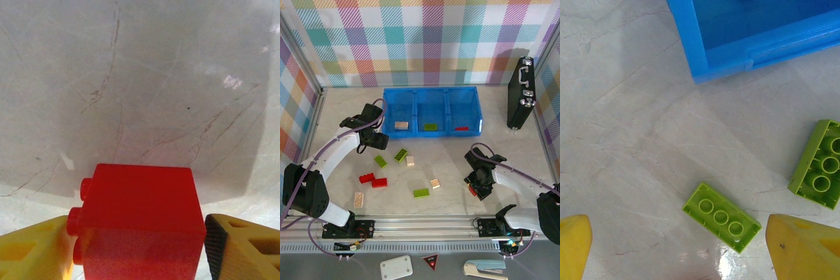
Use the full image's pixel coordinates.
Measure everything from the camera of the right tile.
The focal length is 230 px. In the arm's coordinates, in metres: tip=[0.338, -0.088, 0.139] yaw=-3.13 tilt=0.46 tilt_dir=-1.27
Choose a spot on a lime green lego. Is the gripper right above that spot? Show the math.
Lime green lego: pixel (721, 217)
Going straight down, the gripper lands at: (695, 176)
Error right in the picture ≈ 0.023 m
Error up in the picture ≈ -0.035 m
Picture right, in the arm's axes = (cos(yaw), sin(yaw)) = (cos(-3.13), sin(-3.13)) = (-1.000, -0.012)
Picture up, in the arm's axes = (-sin(yaw), cos(yaw)) = (0.012, -1.000)
Move = error right × picture right + error up × picture up = 0.023 × (-1.000, -0.012) + (-0.035) × (0.012, -1.000) = (-0.023, 0.035) m
Goal = tip + move = (0.338, -0.088) + (-0.023, 0.035) = (0.315, -0.053) m
Length of the move = √((-0.023)² + 0.035²) = 0.042 m
Lined up (within 0.02 m)? 0.042 ≥ 0.02, so no
